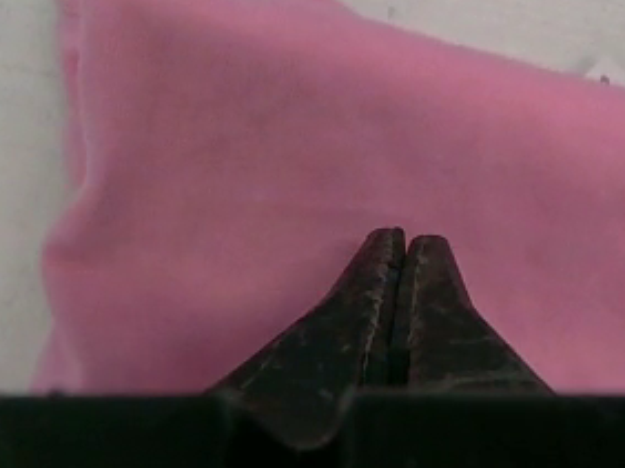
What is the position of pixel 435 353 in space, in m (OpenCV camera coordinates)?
(0.013, 0.013, 0.093)

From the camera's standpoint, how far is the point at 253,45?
139mm

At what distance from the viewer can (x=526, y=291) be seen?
0.16 meters

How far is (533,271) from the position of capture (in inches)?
6.08

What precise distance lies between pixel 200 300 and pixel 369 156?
38mm

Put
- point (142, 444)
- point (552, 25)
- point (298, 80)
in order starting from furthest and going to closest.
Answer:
point (552, 25) > point (298, 80) > point (142, 444)

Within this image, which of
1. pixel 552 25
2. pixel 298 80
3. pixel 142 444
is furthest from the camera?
pixel 552 25

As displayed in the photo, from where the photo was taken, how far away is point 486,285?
0.509 feet

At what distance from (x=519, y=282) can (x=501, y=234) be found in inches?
0.40

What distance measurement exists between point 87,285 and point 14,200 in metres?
0.06

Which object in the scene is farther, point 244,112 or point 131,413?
point 244,112

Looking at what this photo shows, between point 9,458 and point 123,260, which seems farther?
point 123,260

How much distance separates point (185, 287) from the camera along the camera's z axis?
6.10 inches

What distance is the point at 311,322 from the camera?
104 millimetres

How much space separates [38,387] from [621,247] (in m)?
0.12

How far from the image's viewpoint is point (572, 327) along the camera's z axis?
0.16 metres

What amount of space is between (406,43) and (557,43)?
3.11 inches

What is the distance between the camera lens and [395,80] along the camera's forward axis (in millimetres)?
142

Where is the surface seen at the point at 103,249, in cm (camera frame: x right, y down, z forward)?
(-3.4, 0.2, 15.3)

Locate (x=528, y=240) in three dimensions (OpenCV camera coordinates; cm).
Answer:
(3.9, 0.1, 15.2)

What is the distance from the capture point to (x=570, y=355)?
159 mm

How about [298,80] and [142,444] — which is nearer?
[142,444]

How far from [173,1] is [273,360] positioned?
68 millimetres
